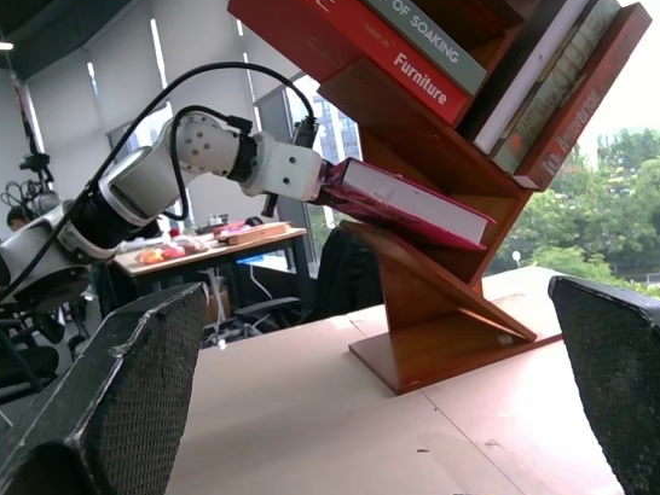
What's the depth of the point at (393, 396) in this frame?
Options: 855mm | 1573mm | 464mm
464mm
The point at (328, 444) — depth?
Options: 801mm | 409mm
409mm
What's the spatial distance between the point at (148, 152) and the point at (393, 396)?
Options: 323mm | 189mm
323mm
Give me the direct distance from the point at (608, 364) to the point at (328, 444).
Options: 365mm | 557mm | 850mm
365mm
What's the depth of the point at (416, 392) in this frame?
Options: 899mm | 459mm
459mm
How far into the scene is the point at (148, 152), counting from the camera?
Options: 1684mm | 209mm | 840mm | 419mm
419mm
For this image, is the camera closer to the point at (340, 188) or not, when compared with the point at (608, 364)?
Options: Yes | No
No
